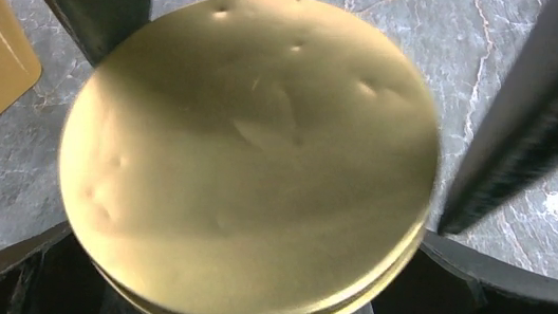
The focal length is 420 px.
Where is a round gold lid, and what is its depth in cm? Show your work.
Location: (249, 147)
Edges: (63, 137), (433, 184)
Size in pixels = √((433 − 63)² + (184 − 137)²) = 373 px
Real size ≈ 7.6 cm
Distance from the camera = focal length × real size ÷ size in pixels = 420 × 7.6 ÷ 373 = 8.6 cm
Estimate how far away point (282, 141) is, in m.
0.085
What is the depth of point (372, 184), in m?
0.079
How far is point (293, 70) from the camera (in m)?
0.093
